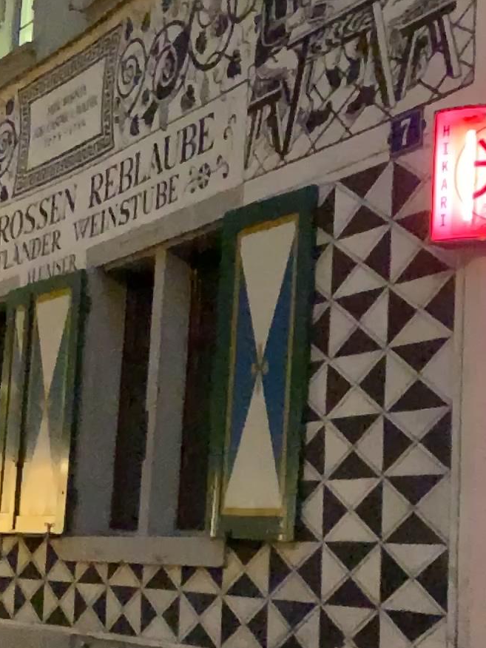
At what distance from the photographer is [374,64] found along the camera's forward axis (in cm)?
506

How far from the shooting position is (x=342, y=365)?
4.93 m

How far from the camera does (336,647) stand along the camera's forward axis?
15.4 feet

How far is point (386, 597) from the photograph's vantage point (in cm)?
454

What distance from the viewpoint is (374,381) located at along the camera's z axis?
4.79 m

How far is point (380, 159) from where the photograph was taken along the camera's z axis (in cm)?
498

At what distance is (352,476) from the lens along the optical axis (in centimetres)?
476
